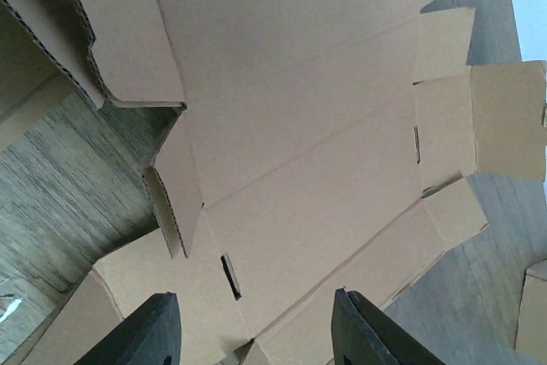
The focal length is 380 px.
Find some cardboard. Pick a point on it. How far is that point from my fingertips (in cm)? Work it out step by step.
Where the fingertips would meet: pixel (256, 314), depth ≈ 9.5 cm
Cardboard: pixel (537, 342), depth ≈ 44.5 cm
Ahead = object depth - fingertip depth = 44.5 - 9.5 = 35.0 cm
Right of the fingertips ≈ 33.5 cm
Down from the fingertips ≈ 16.2 cm
Distance = √(ahead² + right² + down²) = √(35.0² + 33.5² + 16.2²) = 51.1 cm
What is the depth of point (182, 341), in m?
0.193
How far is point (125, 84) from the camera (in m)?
0.114
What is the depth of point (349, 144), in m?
0.235
